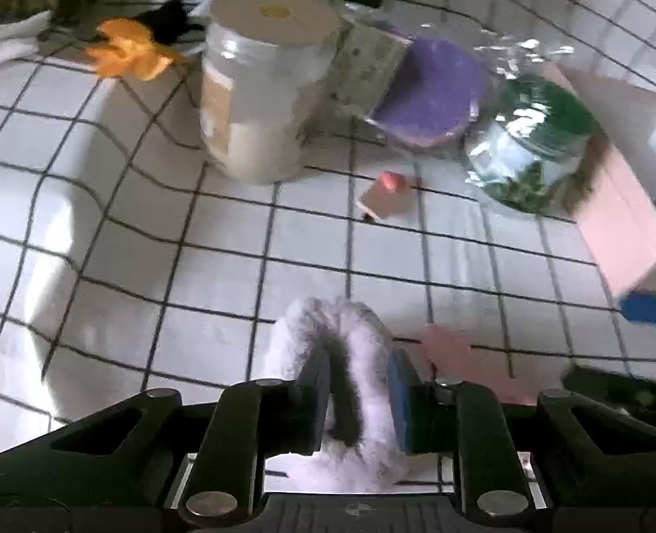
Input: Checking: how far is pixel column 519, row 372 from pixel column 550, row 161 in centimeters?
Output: 12.9 cm
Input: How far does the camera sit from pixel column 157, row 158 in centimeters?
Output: 27.3 cm
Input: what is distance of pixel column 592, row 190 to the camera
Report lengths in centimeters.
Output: 31.4 cm
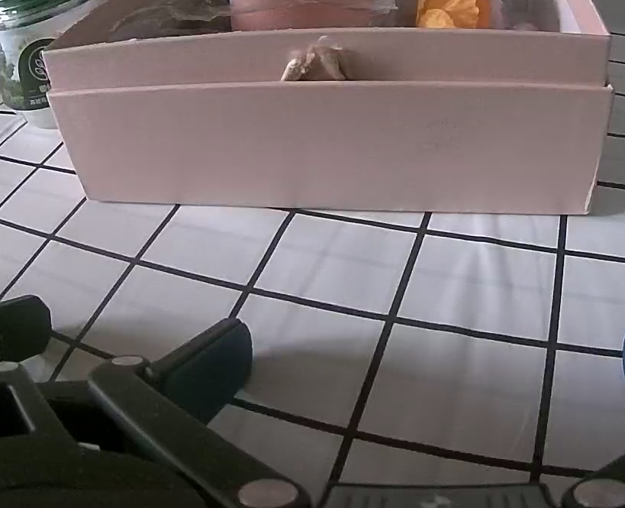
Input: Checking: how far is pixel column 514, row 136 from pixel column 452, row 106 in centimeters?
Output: 2.1 cm
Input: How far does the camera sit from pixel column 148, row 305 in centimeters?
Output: 17.0 cm
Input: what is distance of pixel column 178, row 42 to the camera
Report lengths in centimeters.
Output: 16.9 cm
